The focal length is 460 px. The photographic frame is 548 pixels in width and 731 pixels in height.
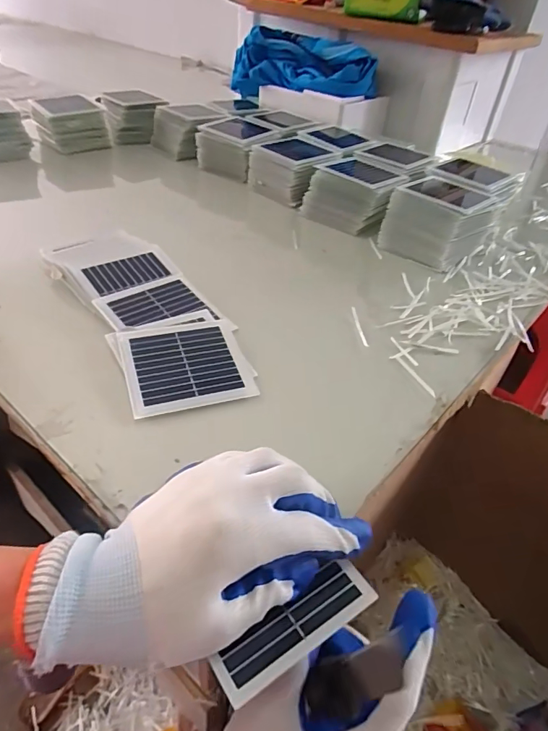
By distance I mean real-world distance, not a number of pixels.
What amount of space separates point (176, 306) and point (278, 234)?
0.317 meters

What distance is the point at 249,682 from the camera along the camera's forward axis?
0.215m

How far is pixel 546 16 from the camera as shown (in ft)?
3.734

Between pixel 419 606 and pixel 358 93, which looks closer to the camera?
pixel 419 606

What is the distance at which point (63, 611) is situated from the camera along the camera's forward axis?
200 mm

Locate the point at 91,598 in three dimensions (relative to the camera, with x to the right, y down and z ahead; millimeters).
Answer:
(-80, 102, 204)

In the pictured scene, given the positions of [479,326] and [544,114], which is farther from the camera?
[544,114]

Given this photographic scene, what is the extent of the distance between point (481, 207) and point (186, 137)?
50.1 cm

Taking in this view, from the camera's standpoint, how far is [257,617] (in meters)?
0.225

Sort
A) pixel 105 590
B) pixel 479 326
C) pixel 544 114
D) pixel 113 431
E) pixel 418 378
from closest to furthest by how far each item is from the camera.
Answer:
1. pixel 105 590
2. pixel 113 431
3. pixel 418 378
4. pixel 479 326
5. pixel 544 114

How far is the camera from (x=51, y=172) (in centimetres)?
79.7

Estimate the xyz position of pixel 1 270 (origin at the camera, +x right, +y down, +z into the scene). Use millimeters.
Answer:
(-438, -153, 748)

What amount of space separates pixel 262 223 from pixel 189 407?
46.6 cm

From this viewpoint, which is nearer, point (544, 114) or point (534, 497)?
point (534, 497)

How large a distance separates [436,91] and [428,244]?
486 mm

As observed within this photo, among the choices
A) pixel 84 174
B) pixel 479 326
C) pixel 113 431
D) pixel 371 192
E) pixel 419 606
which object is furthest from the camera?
pixel 84 174

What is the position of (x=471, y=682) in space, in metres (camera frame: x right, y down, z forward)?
(0.373, 0.597, 0.876)

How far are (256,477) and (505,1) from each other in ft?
4.422

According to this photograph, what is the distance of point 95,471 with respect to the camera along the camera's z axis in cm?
30.1

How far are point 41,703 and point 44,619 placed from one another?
33.15 inches

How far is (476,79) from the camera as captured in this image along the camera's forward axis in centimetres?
88.9

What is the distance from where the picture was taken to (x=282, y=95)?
0.880 meters

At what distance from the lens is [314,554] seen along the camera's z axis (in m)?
0.237
